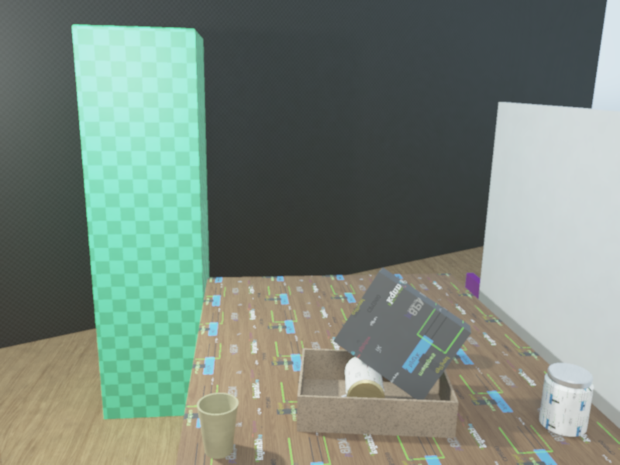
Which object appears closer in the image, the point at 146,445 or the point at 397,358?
the point at 397,358

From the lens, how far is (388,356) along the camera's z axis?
112.0cm

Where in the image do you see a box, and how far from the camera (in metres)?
[402,335], 1.110 metres

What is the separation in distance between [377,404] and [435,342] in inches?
6.45

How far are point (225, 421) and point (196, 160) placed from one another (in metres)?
1.226

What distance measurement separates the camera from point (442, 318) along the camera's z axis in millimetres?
1089

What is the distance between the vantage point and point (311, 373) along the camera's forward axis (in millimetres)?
1268

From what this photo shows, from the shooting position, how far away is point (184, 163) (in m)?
2.022

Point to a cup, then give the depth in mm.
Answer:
[218,424], 973 mm

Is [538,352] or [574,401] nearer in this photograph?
[574,401]

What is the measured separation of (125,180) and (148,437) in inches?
38.03

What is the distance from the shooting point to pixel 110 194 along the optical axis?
2021 mm

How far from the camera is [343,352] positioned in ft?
4.107

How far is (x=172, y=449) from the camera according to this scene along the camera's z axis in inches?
81.40

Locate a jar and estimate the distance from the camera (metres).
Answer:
(566, 400), 1.062 metres

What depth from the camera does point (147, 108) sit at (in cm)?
196.1

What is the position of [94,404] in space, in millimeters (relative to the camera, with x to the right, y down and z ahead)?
(-893, 710, 2348)

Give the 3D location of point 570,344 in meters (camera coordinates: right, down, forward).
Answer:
(0.686, 0.295, 1.498)

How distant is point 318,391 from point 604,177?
2.754 ft

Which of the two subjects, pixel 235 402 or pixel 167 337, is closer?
pixel 235 402
